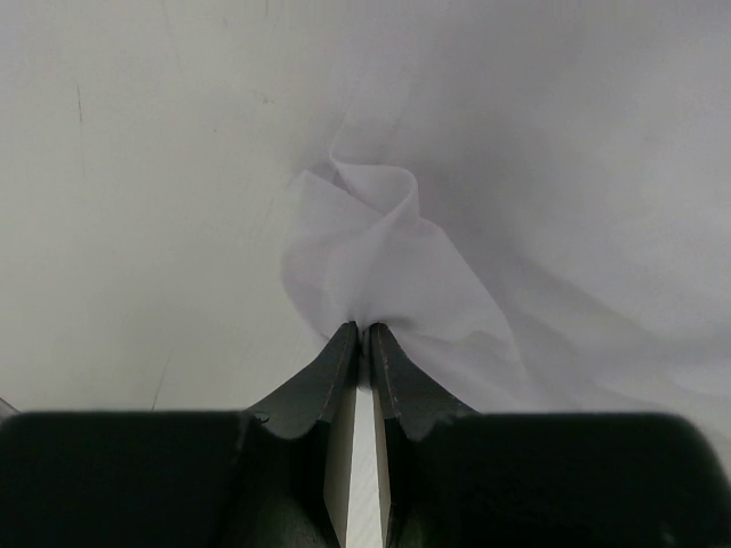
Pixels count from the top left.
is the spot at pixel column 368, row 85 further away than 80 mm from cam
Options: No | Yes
Yes
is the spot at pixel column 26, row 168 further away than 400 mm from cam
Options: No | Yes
No
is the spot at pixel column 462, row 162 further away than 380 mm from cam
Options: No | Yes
No
